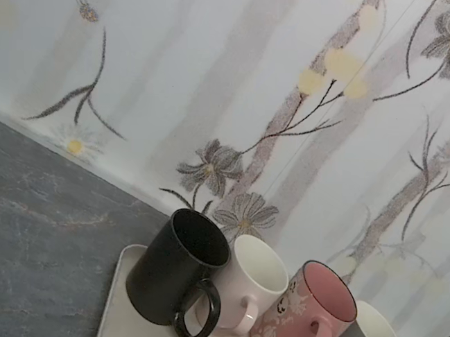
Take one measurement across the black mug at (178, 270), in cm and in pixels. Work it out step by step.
Real size ≈ 9.5 cm
Edge pixels: (147, 247), (219, 299)
Size in pixels = √((219 − 147)² + (299 − 247)²) = 89 px
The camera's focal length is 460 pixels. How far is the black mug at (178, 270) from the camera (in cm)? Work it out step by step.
Depth = focal length × real size / size in pixels = 460 × 9.5 / 89 = 49.1 cm
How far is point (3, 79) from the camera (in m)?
0.634
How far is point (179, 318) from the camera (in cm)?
51.7
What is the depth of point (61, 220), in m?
0.549
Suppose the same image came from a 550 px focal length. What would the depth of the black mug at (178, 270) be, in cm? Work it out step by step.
Depth = focal length × real size / size in pixels = 550 × 9.5 / 89 = 58.7 cm
